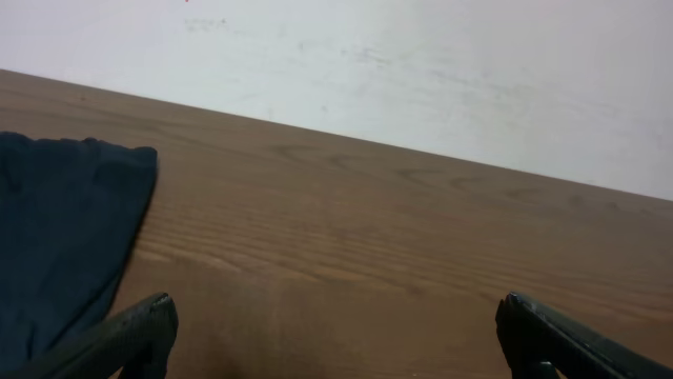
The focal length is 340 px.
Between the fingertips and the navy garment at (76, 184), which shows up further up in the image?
the navy garment at (76, 184)
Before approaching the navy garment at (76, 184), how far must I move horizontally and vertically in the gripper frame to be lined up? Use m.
left: 0.263 metres and down: 0.072 metres
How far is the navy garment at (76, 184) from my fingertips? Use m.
0.359 metres
